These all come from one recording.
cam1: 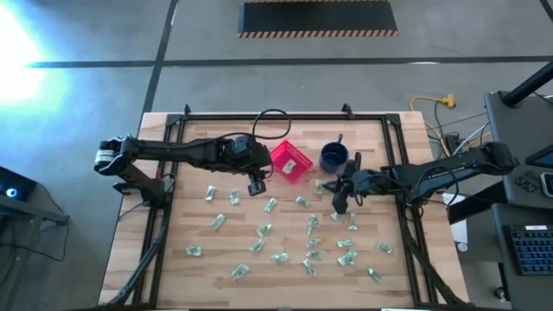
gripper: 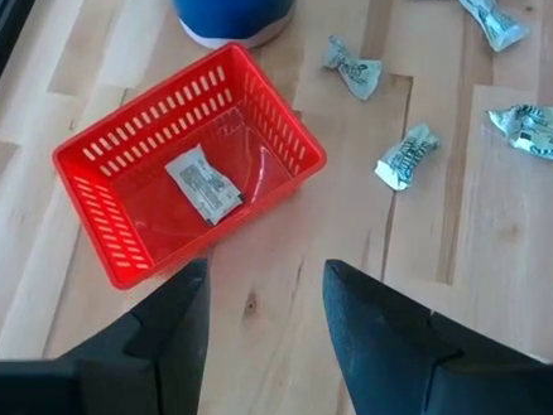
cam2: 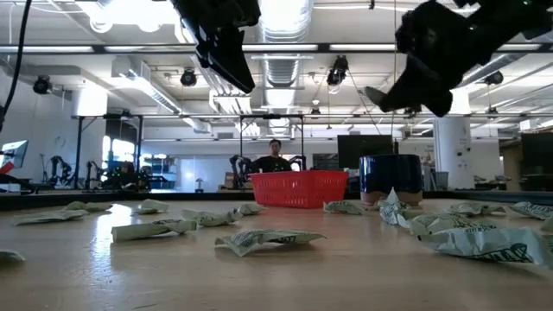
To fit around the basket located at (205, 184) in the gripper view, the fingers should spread 151 millimetres.
